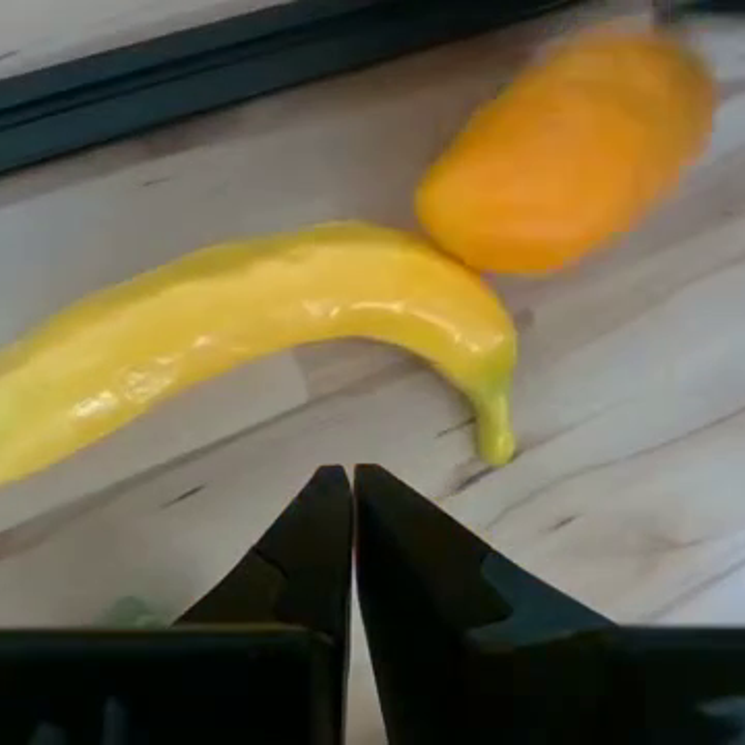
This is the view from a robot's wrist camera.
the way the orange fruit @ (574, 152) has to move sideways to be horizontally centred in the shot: left.
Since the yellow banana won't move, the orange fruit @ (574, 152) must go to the left in the image to meet it.
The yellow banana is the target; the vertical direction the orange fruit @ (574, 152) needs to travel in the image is down.
